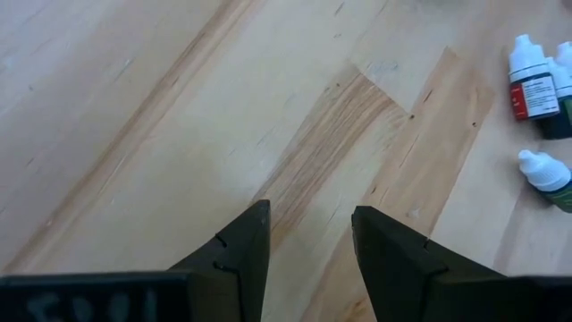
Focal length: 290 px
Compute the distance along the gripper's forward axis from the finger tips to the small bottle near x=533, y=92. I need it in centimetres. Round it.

6

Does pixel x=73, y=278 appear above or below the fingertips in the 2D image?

below

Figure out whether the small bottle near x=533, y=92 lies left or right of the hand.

right

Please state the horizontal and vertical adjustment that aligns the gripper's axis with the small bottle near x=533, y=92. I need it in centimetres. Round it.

right: 12 / up: 4

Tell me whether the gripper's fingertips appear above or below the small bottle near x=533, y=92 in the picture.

below

